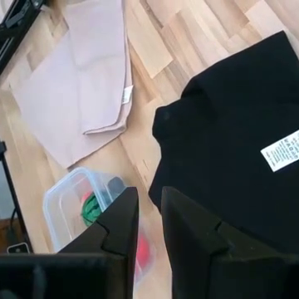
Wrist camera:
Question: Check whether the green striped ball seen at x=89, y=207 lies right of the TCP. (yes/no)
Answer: No

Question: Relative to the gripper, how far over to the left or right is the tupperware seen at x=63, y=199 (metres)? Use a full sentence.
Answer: The lateral move that lines the hand up with the tupperware seen at x=63, y=199 is 0.115 metres to the left.

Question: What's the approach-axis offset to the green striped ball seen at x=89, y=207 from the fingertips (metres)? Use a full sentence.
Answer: Counting only the direction the gripper points, the green striped ball seen at x=89, y=207 is ahead of the jaw tips by 0.230 metres.

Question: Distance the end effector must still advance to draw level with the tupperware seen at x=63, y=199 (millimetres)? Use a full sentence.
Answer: The fingertips would draw level with the tupperware seen at x=63, y=199 after a forward move of 278 millimetres.

